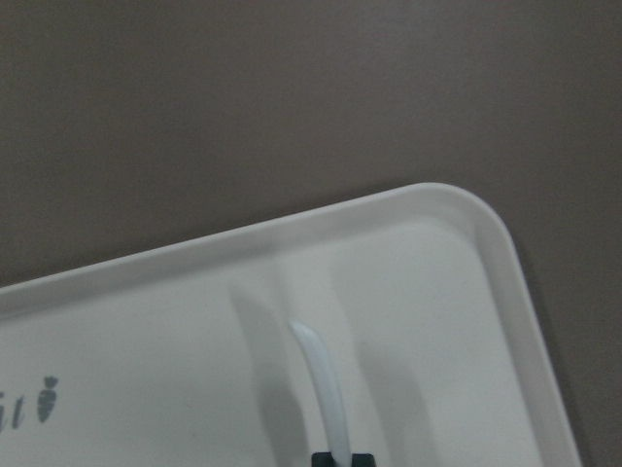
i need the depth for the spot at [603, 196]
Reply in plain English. Maybe 20.5 cm.
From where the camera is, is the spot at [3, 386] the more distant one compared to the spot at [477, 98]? no
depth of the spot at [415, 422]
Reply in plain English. Depth: 18.2 cm.
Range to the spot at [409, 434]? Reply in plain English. 18.1 cm.
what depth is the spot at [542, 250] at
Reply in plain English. That's 19.9 cm.
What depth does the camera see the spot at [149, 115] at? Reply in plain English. 20.2 cm or so.
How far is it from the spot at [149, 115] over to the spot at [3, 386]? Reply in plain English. About 12.6 cm, straight-line.
